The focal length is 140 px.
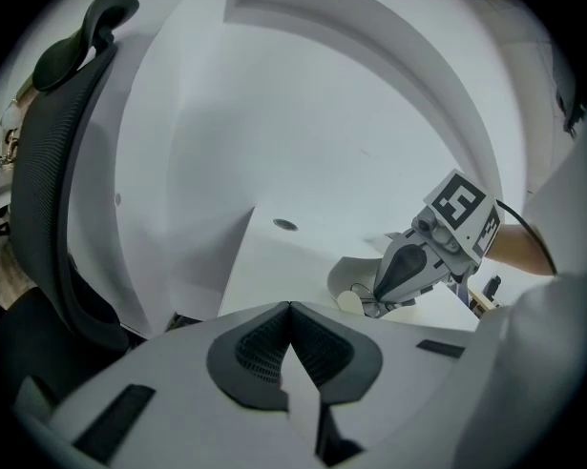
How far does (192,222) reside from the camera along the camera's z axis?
0.41 meters

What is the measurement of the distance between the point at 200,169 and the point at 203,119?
0.14 meters

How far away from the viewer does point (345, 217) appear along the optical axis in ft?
1.54

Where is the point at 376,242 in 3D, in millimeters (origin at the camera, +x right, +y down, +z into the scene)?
(298, 29, 477)

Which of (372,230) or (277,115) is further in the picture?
(372,230)

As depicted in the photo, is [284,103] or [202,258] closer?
[284,103]

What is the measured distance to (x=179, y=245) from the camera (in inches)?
17.01

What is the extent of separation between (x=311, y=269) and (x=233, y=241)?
12.71 inches

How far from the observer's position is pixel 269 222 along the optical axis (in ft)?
1.12

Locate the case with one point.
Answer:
[355,273]

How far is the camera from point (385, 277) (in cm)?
18.5

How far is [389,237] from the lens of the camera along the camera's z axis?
1.471 ft

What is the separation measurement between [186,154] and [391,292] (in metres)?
0.54

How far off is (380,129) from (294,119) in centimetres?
26.4

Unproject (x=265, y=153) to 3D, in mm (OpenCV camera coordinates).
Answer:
(-73, -216, 350)

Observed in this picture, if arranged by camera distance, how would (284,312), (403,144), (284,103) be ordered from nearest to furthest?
1. (284,312)
2. (284,103)
3. (403,144)

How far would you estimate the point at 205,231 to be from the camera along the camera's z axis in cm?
42.5

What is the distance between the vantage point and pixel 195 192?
366 millimetres
